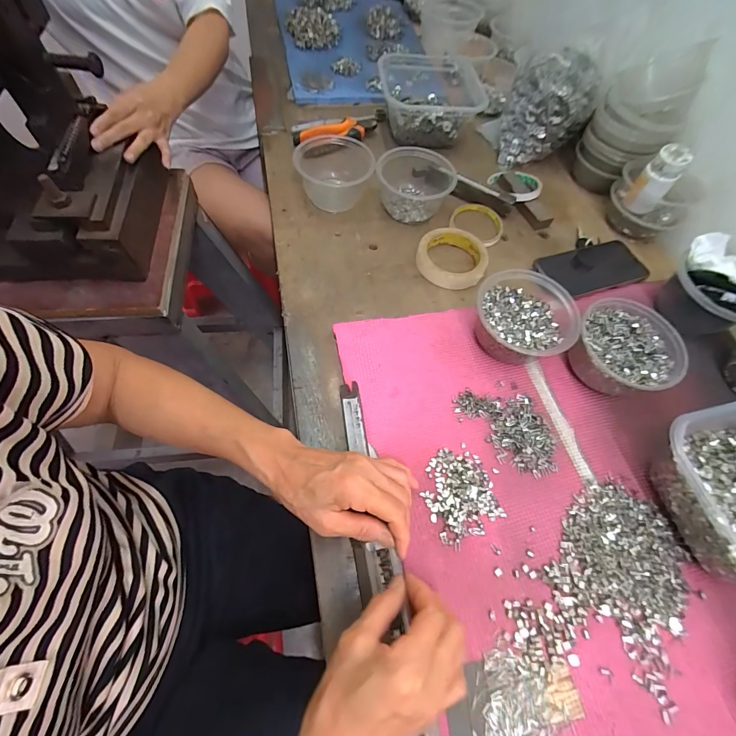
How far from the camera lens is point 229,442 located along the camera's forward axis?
1.047ft

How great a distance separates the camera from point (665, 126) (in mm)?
520

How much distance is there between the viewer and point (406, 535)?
0.294 m

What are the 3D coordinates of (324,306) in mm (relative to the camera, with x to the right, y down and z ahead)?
(-57, -80, 463)

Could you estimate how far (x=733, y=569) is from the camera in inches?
11.94

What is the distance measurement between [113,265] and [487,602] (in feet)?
1.894

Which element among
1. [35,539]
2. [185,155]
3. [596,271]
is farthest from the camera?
[185,155]

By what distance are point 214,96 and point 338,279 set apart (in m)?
0.608

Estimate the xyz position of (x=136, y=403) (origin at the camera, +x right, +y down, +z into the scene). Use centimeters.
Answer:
(-21.9, 3.4, 33.7)

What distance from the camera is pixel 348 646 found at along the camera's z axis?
244mm

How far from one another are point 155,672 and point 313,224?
558mm

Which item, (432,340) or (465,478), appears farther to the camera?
(432,340)

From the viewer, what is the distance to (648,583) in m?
0.330

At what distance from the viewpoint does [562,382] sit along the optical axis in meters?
0.432

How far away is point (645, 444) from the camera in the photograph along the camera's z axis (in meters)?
0.397

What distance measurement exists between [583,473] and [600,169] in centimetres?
51.0

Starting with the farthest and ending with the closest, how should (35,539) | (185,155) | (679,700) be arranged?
(185,155) > (679,700) > (35,539)

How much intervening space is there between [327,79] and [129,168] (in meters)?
0.444

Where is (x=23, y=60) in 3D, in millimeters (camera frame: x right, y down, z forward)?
(-337, -300, 346)

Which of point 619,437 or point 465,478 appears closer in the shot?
point 465,478

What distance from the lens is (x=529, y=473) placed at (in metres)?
0.375

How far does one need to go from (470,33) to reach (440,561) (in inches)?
40.50

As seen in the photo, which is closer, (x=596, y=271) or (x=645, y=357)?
(x=645, y=357)
